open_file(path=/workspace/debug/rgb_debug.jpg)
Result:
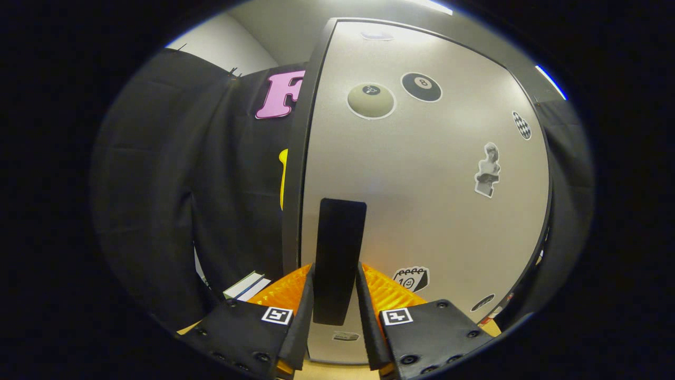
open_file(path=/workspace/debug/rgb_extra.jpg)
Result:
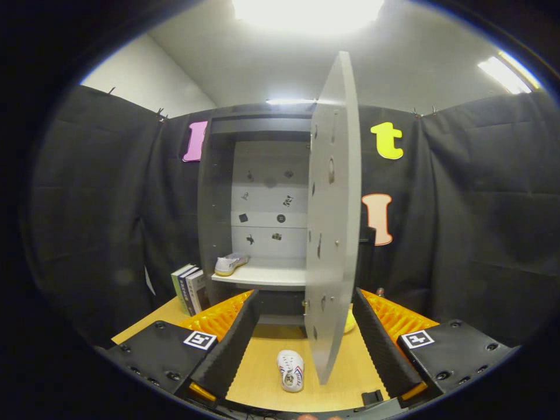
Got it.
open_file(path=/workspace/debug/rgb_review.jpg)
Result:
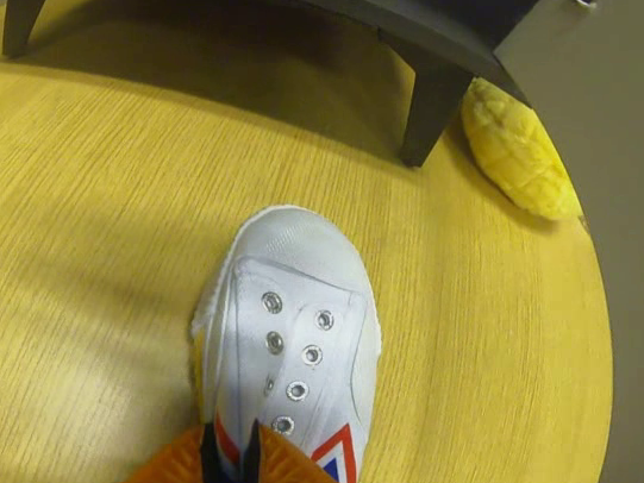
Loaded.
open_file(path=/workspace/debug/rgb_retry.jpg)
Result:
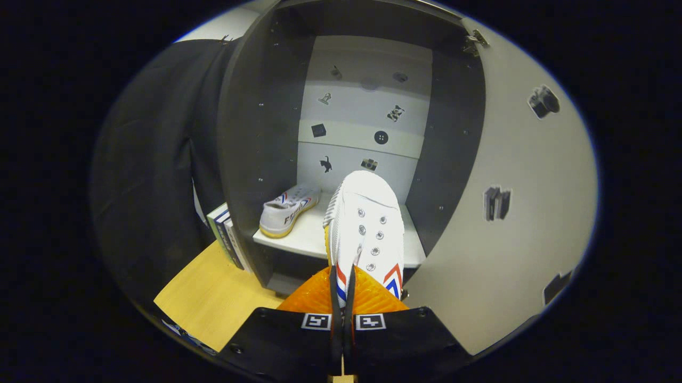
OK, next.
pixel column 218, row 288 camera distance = 15.8 inches
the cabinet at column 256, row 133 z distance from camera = 10.2 inches
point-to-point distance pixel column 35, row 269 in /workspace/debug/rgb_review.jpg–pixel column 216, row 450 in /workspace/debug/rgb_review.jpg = 4.9 inches
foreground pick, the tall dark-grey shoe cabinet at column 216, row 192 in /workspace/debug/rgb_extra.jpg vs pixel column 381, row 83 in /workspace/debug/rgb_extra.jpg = the tall dark-grey shoe cabinet at column 216, row 192 in /workspace/debug/rgb_extra.jpg
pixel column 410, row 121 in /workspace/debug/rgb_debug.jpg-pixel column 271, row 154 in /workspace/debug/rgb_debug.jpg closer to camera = pixel column 410, row 121 in /workspace/debug/rgb_debug.jpg
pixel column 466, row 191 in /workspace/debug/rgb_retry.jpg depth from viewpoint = 8.1 inches
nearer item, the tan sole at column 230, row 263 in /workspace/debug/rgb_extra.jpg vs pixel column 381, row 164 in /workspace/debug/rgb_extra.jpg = the tan sole at column 230, row 263 in /workspace/debug/rgb_extra.jpg
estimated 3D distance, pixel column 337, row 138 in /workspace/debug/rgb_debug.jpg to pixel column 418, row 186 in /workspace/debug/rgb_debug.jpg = 3.4 inches
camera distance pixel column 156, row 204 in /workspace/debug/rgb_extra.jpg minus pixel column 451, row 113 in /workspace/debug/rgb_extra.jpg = 17.7 inches
